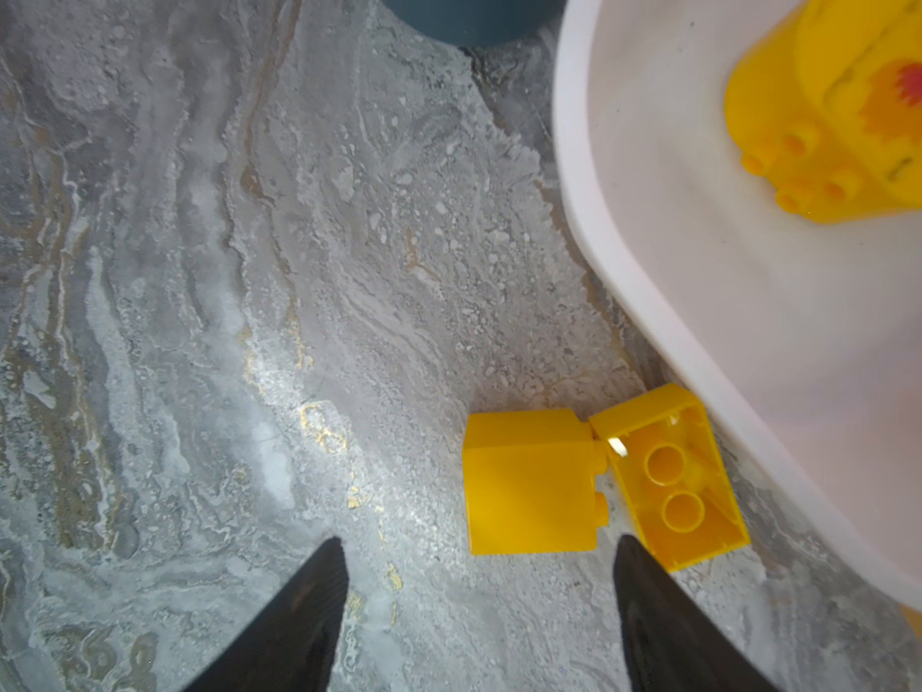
quick check: the yellow lego at 533,455 left or right of the tool tip

right

Does the end effector need a leftward or rightward shift to align with the white container at 844,337?

right

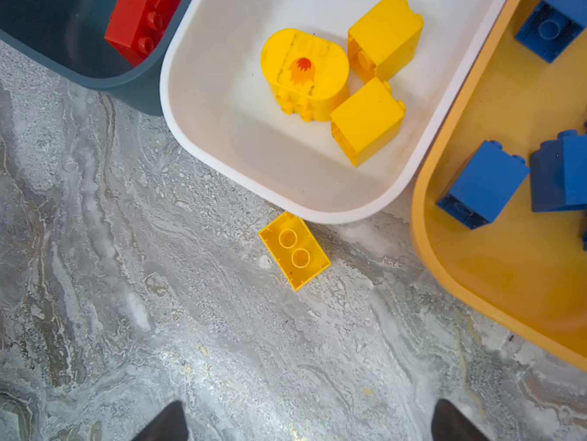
quick check: the yellow brick at 384,37 left or right of the tool tip

right

Does the end effector need a leftward or rightward shift to align with the white container at 282,155?

left

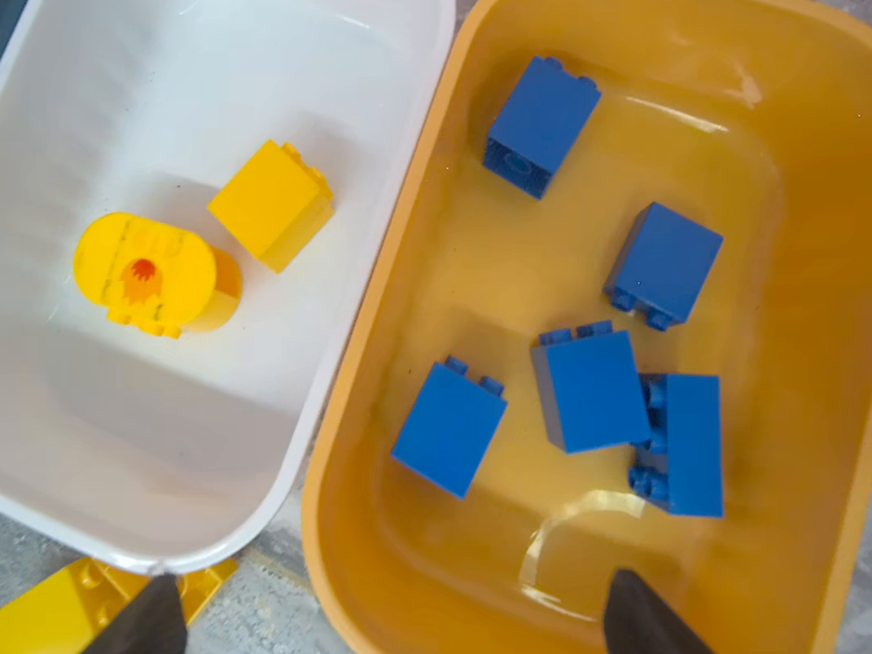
quick check: the blue brick at 550,105 left or right of the tool tip

right

Does the end effector need a leftward or rightward shift to align with the yellow lego at 273,207?

left

